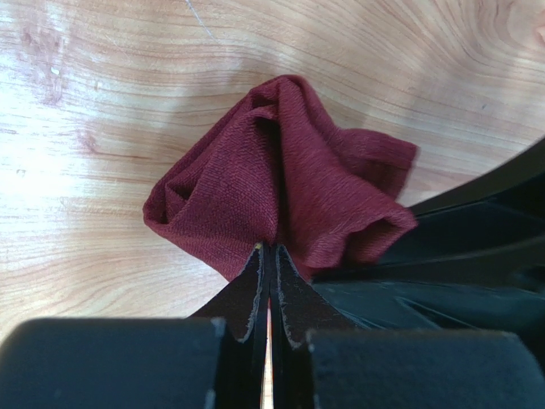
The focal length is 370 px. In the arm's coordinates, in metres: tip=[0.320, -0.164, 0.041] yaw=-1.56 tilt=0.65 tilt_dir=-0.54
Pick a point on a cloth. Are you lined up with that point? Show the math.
Cloth: at (288, 179)
Where the gripper would land, going straight down: (246, 227)
Error right in the picture ≈ 0.005 m
Error up in the picture ≈ 0.032 m
Picture right, in the arm's axes = (cos(yaw), sin(yaw)) = (cos(-1.56), sin(-1.56)) = (0.011, -1.000)
Picture up, in the arm's axes = (-sin(yaw), cos(yaw)) = (1.000, 0.011)
Move = error right × picture right + error up × picture up = 0.005 × (0.011, -1.000) + 0.032 × (1.000, 0.011) = (0.032, -0.005) m
New position = tip + move = (0.320, -0.164) + (0.032, -0.005) = (0.352, -0.169) m
Distance to move = √(0.032² + (-0.005)²) = 0.032 m
Lined up (within 0.02 m)? 0.032 ≥ 0.02, so no
